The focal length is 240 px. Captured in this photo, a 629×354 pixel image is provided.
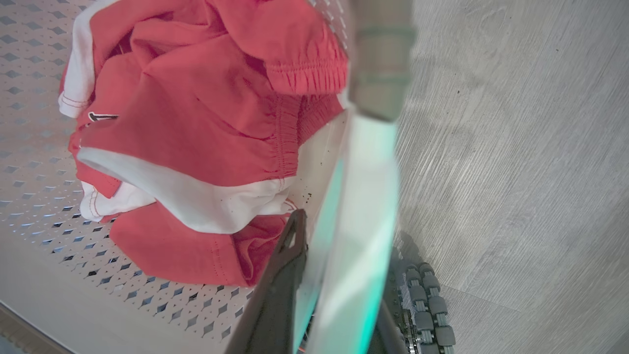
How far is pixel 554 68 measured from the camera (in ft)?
1.032

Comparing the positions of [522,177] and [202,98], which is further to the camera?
[522,177]

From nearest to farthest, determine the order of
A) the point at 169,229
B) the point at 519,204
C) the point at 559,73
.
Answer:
the point at 169,229 < the point at 559,73 < the point at 519,204

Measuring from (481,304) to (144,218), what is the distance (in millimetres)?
544

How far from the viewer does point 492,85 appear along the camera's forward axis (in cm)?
33.7

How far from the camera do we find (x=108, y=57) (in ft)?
0.562

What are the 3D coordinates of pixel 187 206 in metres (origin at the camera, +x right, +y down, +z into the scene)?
(-0.075, 0.019, 0.145)

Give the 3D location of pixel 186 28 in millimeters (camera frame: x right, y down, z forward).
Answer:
(-81, -94, 153)

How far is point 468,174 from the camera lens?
14.75 inches

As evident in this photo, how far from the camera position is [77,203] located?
18.7cm

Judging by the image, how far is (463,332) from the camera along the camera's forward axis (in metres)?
0.453

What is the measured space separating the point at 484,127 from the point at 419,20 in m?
0.181

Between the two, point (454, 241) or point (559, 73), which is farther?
point (454, 241)

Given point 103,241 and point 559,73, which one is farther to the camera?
point 559,73

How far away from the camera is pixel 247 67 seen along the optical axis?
151 millimetres

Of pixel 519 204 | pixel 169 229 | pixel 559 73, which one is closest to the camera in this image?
pixel 169 229

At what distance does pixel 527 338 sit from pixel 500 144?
1.267 ft

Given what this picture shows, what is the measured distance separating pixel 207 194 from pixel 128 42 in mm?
126

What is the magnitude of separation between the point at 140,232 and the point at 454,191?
1.348 feet

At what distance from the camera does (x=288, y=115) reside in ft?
0.540

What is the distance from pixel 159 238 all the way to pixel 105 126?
0.077 meters

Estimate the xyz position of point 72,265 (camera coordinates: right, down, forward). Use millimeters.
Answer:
(-174, 66, 168)

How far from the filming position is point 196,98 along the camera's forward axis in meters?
0.152
